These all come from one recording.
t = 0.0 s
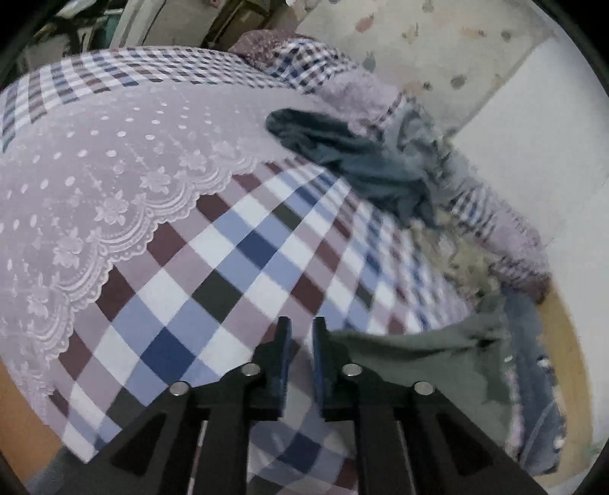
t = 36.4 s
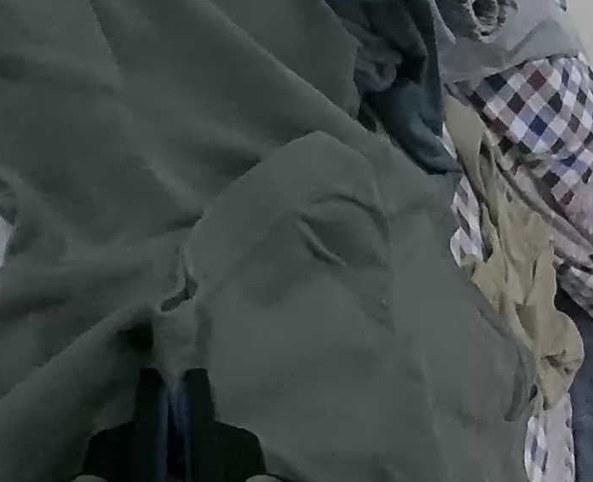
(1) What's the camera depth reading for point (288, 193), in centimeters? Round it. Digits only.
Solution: 17
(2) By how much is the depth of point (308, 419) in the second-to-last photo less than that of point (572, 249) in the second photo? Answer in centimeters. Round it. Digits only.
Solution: 70
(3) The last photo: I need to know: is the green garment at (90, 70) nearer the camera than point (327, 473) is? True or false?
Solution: True
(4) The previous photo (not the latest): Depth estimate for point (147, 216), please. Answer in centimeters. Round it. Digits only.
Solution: 13
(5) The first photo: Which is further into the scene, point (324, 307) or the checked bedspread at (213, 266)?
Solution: point (324, 307)
